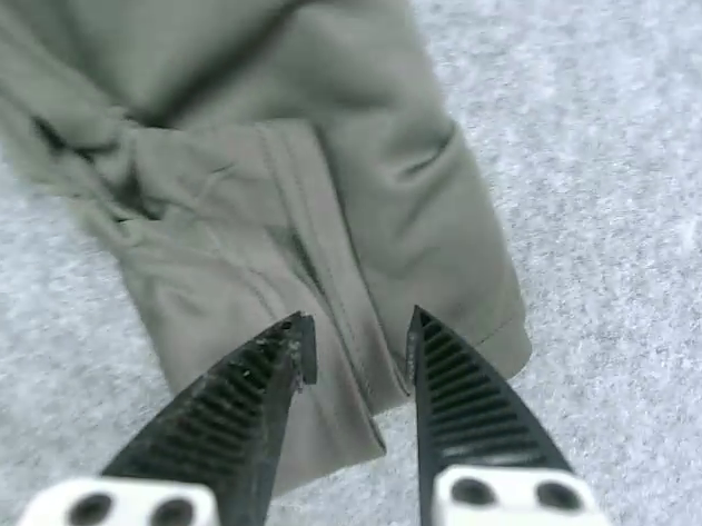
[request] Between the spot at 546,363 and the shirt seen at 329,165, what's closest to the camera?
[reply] The shirt seen at 329,165.
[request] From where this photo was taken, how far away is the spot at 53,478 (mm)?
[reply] 201 millimeters.
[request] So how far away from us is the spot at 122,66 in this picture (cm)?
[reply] 13.9 centimeters.
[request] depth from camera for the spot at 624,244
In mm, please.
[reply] 191 millimeters.
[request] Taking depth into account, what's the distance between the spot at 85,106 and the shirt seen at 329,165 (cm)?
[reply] 7.1 centimeters.
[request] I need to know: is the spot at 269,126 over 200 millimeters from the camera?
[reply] No.
